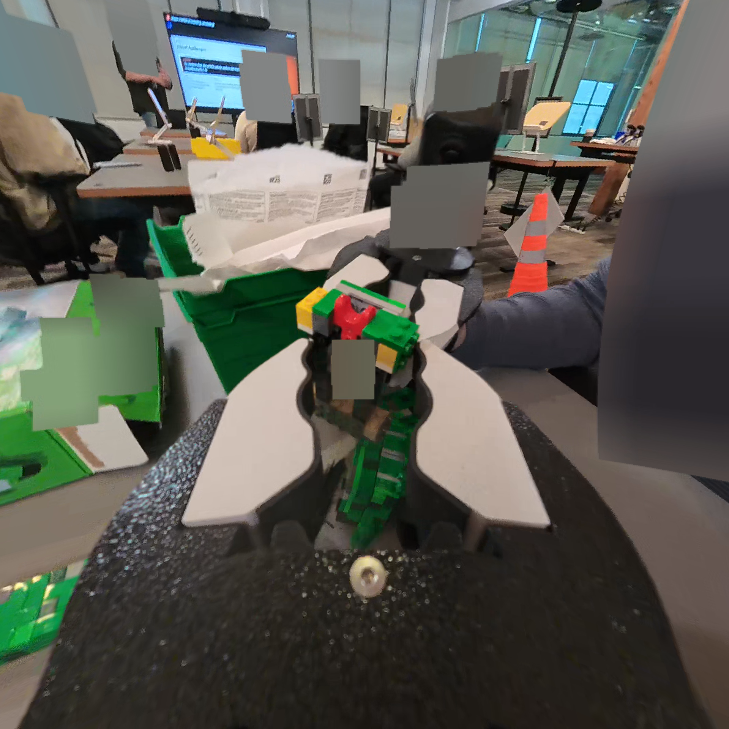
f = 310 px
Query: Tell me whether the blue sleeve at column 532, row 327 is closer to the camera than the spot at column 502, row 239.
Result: Yes
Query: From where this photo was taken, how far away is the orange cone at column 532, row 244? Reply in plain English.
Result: I'd say 1.410 m.
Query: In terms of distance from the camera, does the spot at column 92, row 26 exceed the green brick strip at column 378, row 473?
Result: Yes
